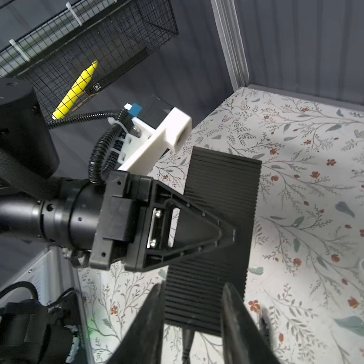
Question: does the gripper's pointing line pass within 2 in of the switch at (221, 189)
Reply YES or NO.
Answer: YES

Question: How far past the fingertips, in the pointing direction, is the switch at (221, 189)?
Answer: 3.8 in

